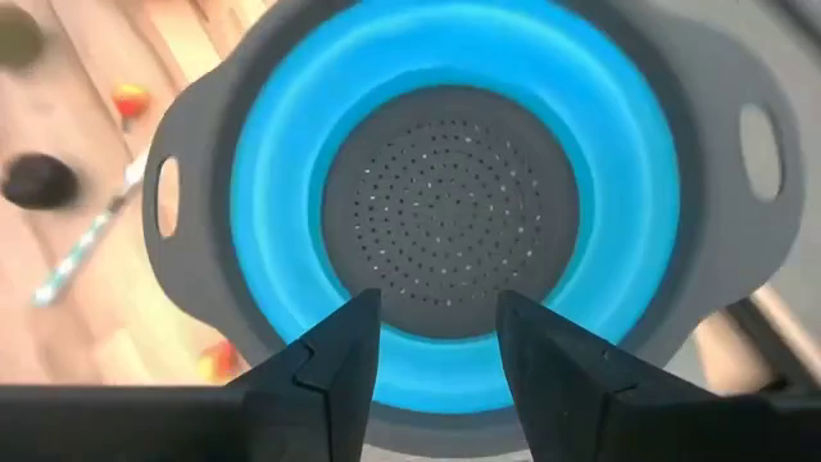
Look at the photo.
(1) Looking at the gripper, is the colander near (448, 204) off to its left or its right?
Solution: Right
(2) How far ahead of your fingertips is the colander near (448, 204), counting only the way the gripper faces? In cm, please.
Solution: Approx. 12.7 centimeters
